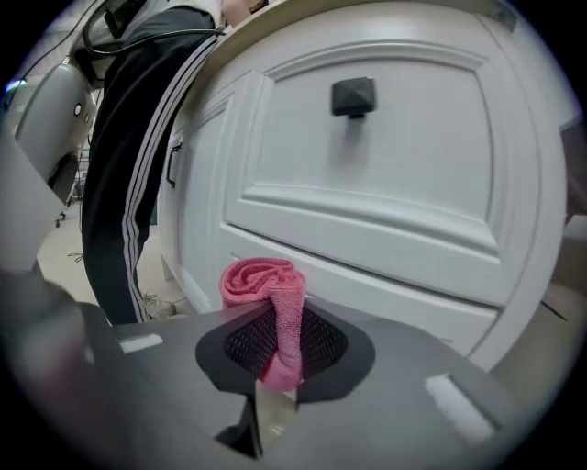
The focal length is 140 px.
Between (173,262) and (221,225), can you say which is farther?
(173,262)

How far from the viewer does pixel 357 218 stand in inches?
3.62

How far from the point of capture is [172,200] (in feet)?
1.05

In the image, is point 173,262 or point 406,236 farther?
point 173,262

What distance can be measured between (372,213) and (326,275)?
59 millimetres

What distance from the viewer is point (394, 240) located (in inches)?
3.16

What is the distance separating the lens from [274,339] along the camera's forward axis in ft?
0.31

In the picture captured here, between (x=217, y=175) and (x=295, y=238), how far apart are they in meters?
0.15

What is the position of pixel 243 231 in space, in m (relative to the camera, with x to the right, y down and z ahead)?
(-0.059, -0.001, 0.157)

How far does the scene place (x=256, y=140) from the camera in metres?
0.13

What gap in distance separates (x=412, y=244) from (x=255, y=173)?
0.15 meters

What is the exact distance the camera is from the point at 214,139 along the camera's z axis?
180mm

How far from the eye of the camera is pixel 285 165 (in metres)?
0.12

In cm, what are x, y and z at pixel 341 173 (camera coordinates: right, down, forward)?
(3.6, -4.5, 9.6)

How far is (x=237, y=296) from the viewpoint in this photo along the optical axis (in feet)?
0.33

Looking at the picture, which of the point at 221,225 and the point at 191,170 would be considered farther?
the point at 191,170

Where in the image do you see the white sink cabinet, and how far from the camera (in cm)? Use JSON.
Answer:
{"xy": [395, 184], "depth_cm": 7.8}

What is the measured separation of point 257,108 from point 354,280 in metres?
0.20

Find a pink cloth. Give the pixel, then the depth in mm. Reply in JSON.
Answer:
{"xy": [275, 303], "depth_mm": 94}
